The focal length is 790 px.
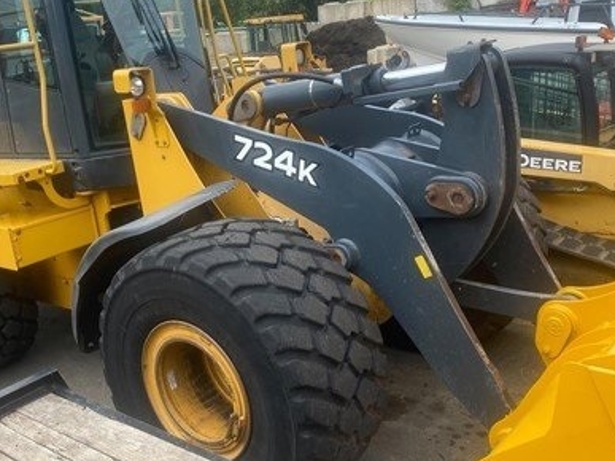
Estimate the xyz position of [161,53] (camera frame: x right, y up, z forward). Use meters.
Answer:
(-0.79, 0.96, 4.24)

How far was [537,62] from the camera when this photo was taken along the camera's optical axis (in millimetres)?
5493

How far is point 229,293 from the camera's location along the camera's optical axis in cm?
279

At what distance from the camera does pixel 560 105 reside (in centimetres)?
546

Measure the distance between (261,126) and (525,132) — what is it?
2477 millimetres

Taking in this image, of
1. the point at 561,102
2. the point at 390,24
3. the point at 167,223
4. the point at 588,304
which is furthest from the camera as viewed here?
the point at 390,24

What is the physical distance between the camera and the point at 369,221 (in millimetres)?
3064

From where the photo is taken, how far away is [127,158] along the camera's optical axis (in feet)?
14.0

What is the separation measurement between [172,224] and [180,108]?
596 mm

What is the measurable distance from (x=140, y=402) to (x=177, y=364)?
222mm

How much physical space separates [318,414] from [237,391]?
36 cm

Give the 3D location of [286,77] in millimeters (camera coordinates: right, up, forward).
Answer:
(-104, 768, 3944)

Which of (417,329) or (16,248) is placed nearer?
(417,329)

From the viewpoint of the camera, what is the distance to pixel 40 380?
304 cm

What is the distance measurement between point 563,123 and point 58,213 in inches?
133

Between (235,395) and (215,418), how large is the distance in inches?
14.4

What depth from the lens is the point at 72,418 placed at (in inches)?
110

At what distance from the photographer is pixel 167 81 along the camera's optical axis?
14.0 feet

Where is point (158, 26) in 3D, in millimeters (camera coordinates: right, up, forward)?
(-803, 1097, 4210)

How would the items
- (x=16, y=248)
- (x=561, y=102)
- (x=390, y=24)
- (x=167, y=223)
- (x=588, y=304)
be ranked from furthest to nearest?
(x=390, y=24)
(x=561, y=102)
(x=16, y=248)
(x=167, y=223)
(x=588, y=304)

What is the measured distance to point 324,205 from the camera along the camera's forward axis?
3.21 metres

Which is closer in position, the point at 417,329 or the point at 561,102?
the point at 417,329
